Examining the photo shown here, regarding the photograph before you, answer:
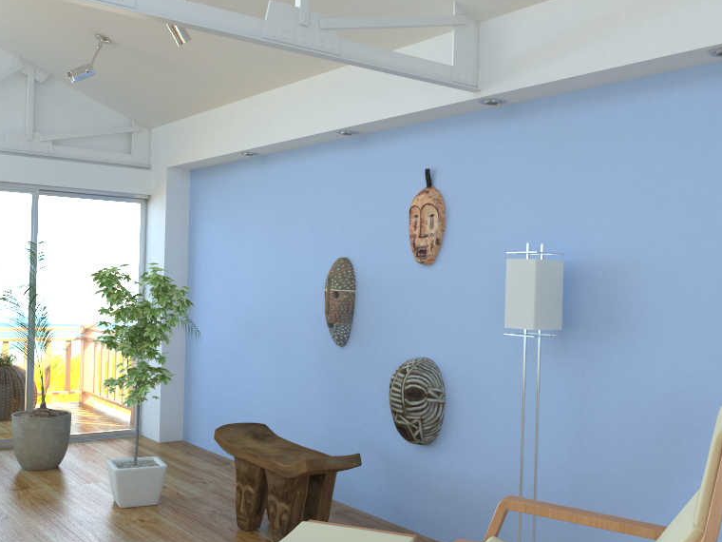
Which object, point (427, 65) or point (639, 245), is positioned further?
point (427, 65)

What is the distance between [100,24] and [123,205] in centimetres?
195

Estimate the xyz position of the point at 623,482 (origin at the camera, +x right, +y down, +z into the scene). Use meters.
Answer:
(1.08, 0.87, 3.40)

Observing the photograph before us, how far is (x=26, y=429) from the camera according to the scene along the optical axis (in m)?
5.69

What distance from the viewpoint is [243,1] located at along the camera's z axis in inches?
177

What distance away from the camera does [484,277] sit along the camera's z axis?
13.5 ft

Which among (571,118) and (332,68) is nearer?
(571,118)

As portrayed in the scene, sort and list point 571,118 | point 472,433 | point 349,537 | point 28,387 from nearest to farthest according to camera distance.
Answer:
1. point 349,537
2. point 571,118
3. point 472,433
4. point 28,387

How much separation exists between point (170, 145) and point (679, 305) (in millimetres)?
4646

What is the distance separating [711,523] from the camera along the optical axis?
2049 millimetres

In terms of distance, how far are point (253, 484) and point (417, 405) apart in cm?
96

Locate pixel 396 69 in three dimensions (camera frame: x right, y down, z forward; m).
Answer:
(0.15, -0.86, 3.63)

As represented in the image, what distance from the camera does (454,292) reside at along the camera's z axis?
4.29 metres

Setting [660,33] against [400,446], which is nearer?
[660,33]

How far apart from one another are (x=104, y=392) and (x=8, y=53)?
107 inches

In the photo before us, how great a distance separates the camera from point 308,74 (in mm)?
5084

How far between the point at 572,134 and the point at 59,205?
452 centimetres

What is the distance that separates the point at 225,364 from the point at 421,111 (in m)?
2.88

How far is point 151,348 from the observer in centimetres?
504

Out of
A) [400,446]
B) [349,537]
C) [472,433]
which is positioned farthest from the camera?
[400,446]

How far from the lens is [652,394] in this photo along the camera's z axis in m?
3.31

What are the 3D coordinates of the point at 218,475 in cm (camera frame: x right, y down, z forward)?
(-95, 138, 570)

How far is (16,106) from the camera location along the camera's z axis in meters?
6.57
